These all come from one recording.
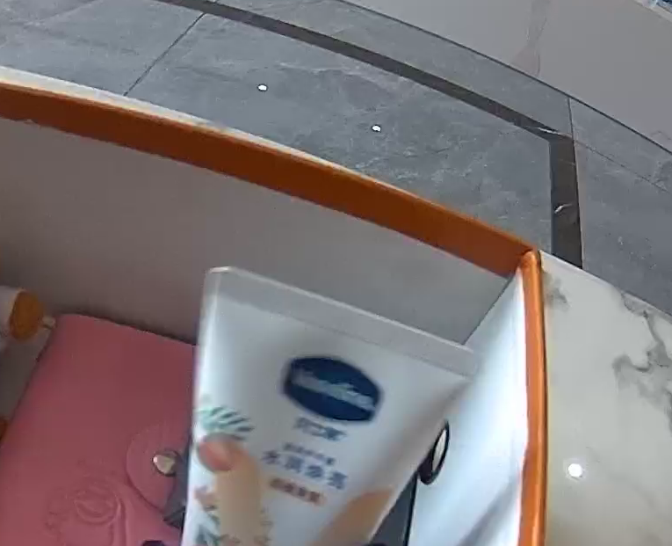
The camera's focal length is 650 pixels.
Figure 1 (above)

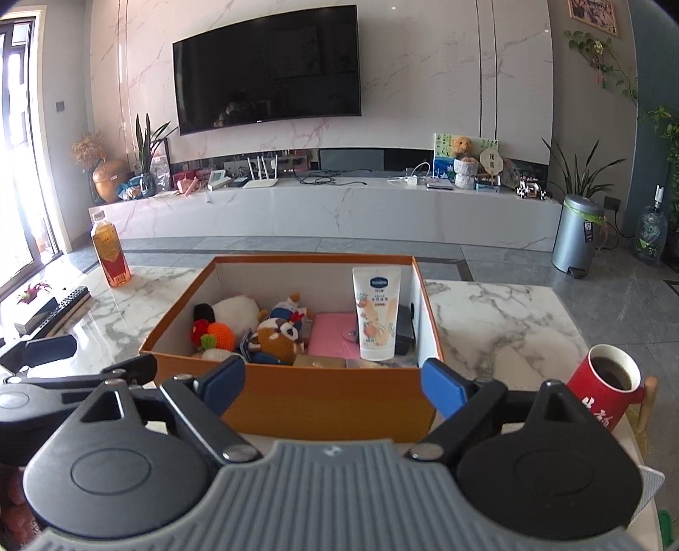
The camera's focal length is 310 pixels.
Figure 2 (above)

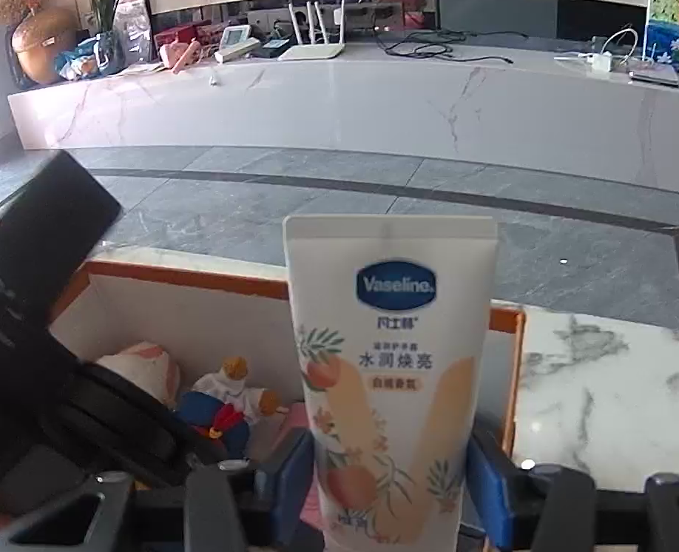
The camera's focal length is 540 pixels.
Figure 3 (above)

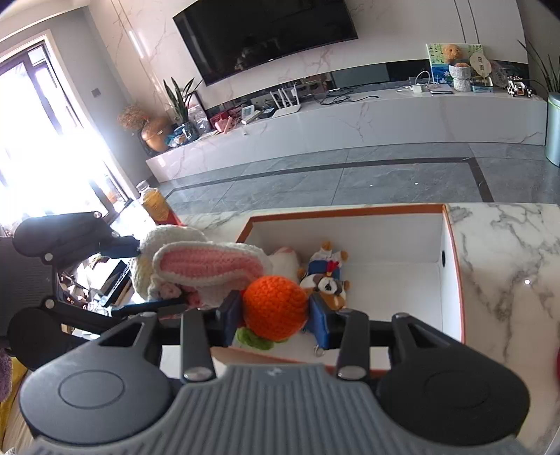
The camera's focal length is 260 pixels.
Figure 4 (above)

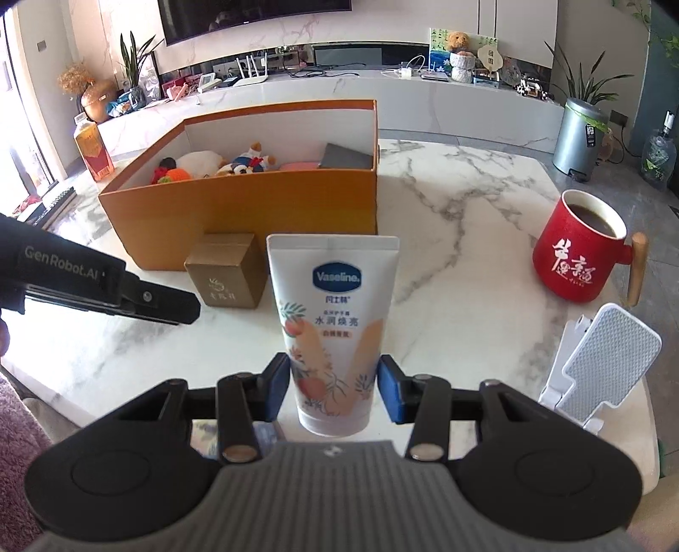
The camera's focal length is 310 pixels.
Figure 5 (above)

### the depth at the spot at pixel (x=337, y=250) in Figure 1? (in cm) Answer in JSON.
{"estimate_cm": 19.5}

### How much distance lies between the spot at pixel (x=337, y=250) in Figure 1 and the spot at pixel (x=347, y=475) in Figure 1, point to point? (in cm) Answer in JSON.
{"estimate_cm": 8.7}

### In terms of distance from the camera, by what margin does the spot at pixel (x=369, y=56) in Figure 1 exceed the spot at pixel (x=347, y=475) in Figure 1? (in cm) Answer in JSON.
{"estimate_cm": 116.8}

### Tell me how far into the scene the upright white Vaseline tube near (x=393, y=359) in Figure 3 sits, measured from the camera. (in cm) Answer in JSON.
{"estimate_cm": 11.0}

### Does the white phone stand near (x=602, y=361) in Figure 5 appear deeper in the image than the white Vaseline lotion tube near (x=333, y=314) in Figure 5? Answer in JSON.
{"estimate": true}

